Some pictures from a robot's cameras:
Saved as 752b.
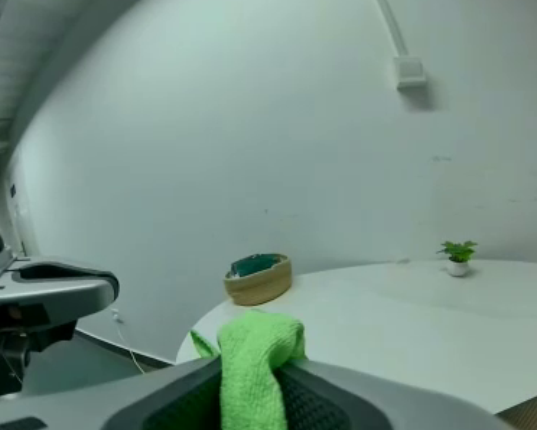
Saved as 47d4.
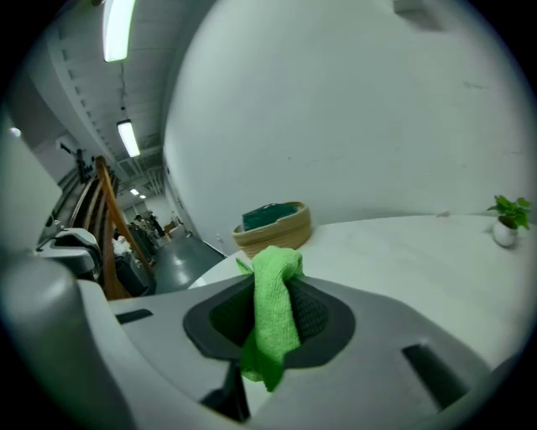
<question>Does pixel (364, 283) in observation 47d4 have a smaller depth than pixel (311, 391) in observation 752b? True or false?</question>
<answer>False.</answer>
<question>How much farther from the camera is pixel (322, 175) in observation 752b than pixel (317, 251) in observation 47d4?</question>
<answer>0.43 m.</answer>
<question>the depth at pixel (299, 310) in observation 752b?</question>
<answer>0.49 m.</answer>
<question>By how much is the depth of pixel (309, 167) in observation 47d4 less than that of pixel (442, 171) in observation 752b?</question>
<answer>0.19 m.</answer>
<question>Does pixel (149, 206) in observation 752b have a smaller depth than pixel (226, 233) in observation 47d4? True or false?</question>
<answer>True.</answer>
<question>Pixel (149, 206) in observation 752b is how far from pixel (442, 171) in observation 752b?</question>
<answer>1.16 m.</answer>
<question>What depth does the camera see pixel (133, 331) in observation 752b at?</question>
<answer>1.19 m.</answer>
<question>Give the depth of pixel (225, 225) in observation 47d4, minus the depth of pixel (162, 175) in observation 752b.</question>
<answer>0.23 m.</answer>
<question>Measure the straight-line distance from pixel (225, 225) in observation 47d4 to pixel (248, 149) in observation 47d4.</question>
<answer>0.78 m.</answer>
